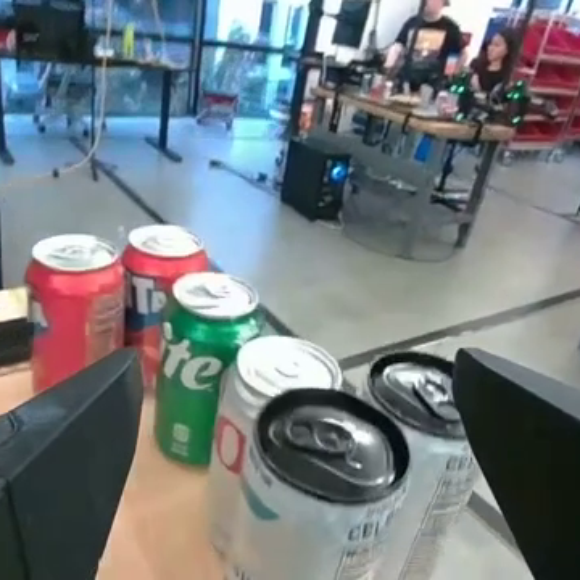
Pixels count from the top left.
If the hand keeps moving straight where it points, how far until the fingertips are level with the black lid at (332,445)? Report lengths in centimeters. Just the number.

4.9

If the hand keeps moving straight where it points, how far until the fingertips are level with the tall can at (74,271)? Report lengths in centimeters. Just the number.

21.3

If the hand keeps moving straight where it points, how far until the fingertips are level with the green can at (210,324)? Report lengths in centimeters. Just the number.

18.1

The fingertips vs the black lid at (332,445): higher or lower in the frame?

higher

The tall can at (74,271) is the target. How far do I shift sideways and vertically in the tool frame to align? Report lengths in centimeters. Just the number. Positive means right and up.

(-12.8, -5.1)

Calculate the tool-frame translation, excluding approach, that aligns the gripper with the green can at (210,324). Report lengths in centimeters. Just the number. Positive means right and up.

(-4.1, -7.3)

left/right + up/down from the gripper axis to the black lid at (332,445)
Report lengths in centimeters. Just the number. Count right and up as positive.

(+1.3, -5.6)

